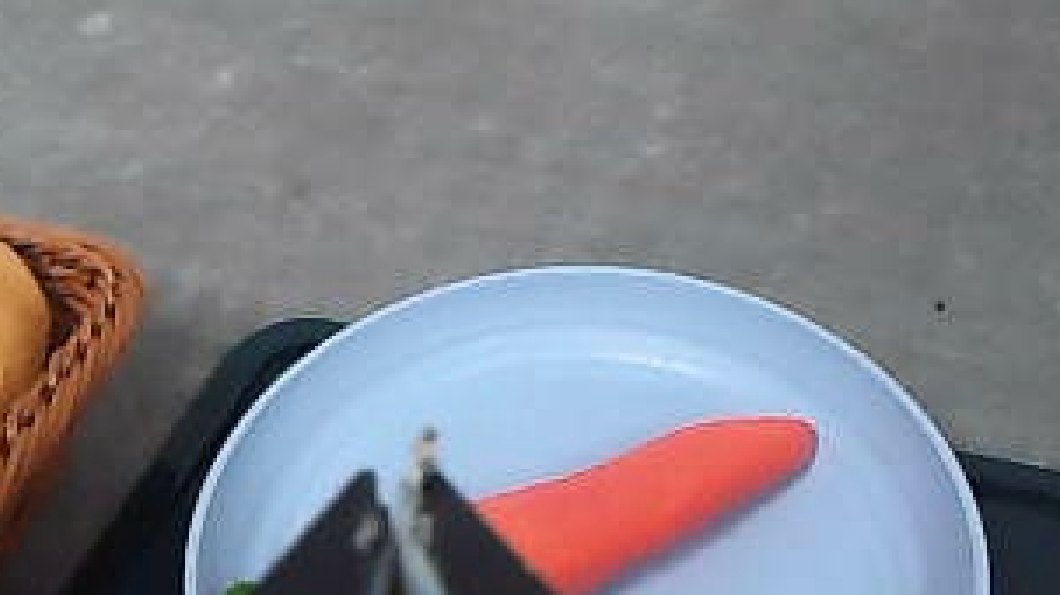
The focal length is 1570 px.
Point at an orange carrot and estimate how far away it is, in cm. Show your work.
Location: (589, 526)
Endpoints: (638, 451), (671, 543)
Size in pixels = √((671 - 638)² + (543 - 451)²) = 98 px
Real size ≈ 2.5 cm
Distance = focal length · real size / size in pixels = 1570 · 2.5 / 98 = 40.1 cm
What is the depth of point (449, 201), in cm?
57.1
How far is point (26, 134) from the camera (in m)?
0.635
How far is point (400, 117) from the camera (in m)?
0.617
